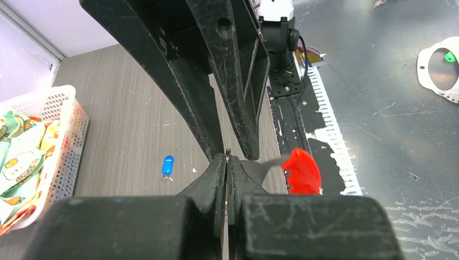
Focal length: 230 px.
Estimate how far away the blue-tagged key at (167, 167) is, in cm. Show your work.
Physical size ≈ 5.4 cm
Edge pixels: (167, 178), (168, 155)
Apparent size = √((168 − 167)² + (178 − 155)²) = 23 px
Distance = focal length × physical size / apparent size = 230 × 5.4 / 23 = 54.0 cm
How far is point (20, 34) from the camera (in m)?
0.75
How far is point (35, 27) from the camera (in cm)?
77.4
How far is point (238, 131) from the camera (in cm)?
13.8
